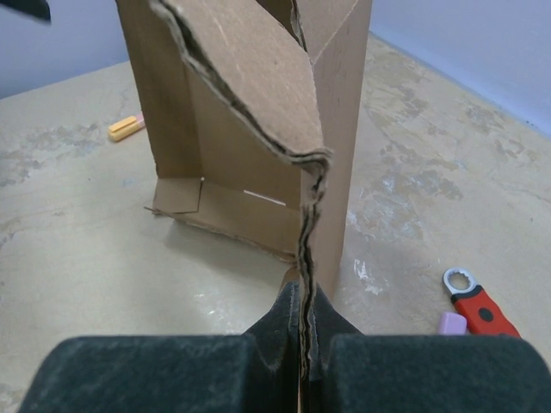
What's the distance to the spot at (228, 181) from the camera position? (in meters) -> Roughly 0.474 meters.
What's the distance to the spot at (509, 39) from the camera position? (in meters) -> Roughly 0.523 meters.
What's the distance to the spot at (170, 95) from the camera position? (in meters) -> Roughly 0.398 meters.
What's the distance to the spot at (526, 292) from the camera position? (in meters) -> Roughly 0.347 meters.
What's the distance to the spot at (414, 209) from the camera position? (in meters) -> Roughly 0.431 meters.
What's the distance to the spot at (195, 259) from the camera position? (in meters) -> Roughly 0.419 meters.
